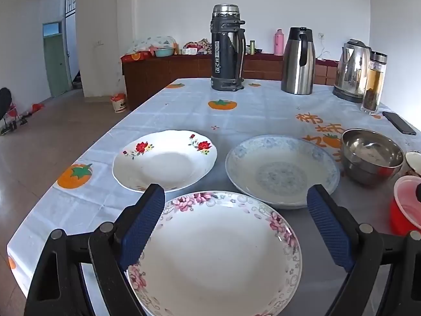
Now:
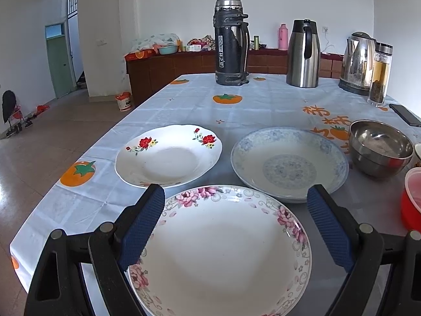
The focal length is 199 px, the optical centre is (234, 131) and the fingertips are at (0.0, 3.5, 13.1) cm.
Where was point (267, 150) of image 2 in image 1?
[260, 157]
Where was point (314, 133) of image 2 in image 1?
[307, 142]
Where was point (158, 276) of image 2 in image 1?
[155, 277]
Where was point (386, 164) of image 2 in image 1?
[377, 172]
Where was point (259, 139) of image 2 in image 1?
[253, 147]
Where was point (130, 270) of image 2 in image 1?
[128, 272]
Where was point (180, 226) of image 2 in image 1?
[177, 230]
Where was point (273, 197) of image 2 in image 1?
[266, 203]
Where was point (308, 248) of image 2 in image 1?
[298, 252]
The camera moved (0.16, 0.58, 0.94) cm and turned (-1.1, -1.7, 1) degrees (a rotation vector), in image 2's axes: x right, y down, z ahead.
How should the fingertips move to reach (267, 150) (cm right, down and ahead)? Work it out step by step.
Same point in image 1: (260, 157)
Lens distortion: small
Without the rotation = (260, 157) rotated by (1.1, 1.7, -1) degrees = (266, 153)
Disparity in y = 153 - 150 = 3 px, too small to triangulate
Estimated depth: about 33.4 cm
Right of the camera = (x - centre x) * depth / focal length = (267 - 234) * 33.4 / 199 = 5.5 cm
Down from the camera = (y - centre y) * depth / focal length = (150 - 131) * 33.4 / 199 = 3.2 cm
From the fingertips = (right, down, depth) - fingertips = (5.5, 3.2, 33.4) - (0.0, 3.5, 13.1) = (5.5, -0.3, 20.3) cm
If I closed now, would that point be between the fingertips? no
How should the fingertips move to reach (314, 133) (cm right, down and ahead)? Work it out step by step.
Same point in image 1: (307, 142)
Lens distortion: small
Without the rotation = (307, 142) rotated by (1.1, 1.7, -1) degrees = (314, 137)
Disparity in y = 137 - 133 = 4 px, too small to triangulate
Estimated depth: about 33.3 cm
Right of the camera: about 14.1 cm
Down from the camera: about 0.4 cm
From the fingertips = (right, down, depth) - fingertips = (14.1, 0.4, 33.3) - (0.0, 3.5, 13.1) = (14.1, -3.1, 20.2) cm
If I closed now, would that point be between the fingertips? no
